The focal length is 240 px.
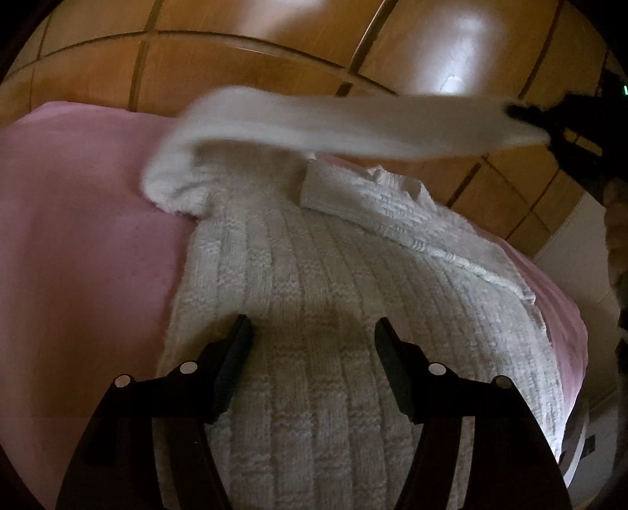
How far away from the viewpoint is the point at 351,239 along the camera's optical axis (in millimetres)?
210

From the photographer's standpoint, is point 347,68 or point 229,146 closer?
point 229,146

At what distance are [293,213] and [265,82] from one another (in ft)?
1.005

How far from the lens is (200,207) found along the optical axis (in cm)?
16.6

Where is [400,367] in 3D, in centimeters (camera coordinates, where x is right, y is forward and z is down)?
(3.6, 8.6, 4.2)

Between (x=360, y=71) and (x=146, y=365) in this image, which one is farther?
(x=360, y=71)

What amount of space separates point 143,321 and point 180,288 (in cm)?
3.2

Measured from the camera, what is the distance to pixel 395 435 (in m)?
0.099

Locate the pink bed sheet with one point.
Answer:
(79, 235)

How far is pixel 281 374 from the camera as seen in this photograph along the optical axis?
0.376ft

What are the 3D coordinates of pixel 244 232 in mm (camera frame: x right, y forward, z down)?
(-49, 170, -21)

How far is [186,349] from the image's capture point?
0.347ft

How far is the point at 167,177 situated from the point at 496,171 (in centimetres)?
72.8

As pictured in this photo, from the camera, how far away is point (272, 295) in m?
0.147

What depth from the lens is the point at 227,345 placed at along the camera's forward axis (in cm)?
9.5

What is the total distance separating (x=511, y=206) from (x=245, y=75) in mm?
828

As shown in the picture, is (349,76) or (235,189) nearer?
(235,189)

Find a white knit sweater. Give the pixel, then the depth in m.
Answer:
(314, 275), 0.169 m

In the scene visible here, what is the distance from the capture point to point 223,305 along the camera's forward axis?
0.430 ft
